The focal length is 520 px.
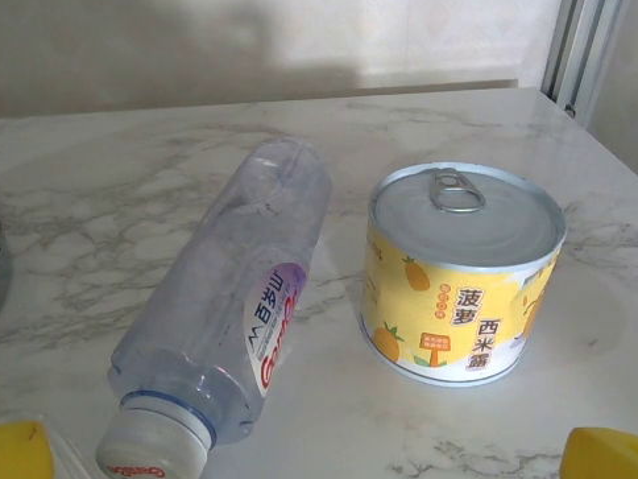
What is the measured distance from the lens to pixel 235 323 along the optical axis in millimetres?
181

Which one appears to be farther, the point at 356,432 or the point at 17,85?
the point at 17,85

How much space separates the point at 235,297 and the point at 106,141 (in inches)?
10.38

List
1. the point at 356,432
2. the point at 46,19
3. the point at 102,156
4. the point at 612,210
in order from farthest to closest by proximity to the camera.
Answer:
the point at 46,19 → the point at 102,156 → the point at 612,210 → the point at 356,432

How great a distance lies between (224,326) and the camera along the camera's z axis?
0.179m

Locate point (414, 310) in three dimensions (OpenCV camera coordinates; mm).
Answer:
(36, 27, 194)

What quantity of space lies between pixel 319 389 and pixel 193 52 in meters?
0.344

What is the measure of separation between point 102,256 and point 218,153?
4.99 inches

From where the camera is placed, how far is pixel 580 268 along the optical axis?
10.69 inches

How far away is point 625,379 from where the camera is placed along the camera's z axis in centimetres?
21.4

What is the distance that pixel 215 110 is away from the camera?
0.440 m

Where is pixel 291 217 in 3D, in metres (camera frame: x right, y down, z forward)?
(-0.012, -0.010, 0.233)

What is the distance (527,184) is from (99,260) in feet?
0.717

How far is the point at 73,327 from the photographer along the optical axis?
0.240m

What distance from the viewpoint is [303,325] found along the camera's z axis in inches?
9.48

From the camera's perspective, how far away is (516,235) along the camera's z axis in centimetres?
19.1

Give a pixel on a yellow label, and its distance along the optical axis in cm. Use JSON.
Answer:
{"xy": [465, 276], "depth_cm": 17.7}

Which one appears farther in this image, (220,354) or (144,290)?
(144,290)

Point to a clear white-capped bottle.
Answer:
(231, 302)
